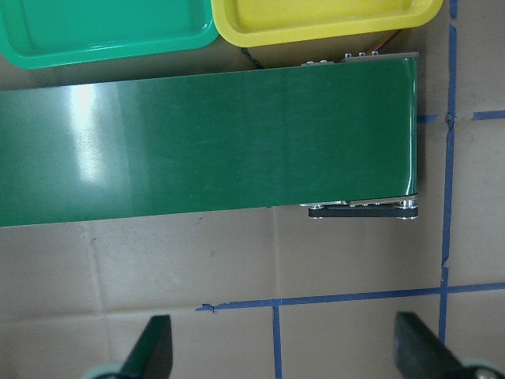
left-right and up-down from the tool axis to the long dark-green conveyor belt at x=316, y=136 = right 5 centimetres, then up 9 centimetres
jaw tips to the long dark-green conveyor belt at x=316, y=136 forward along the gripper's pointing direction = 25 centimetres
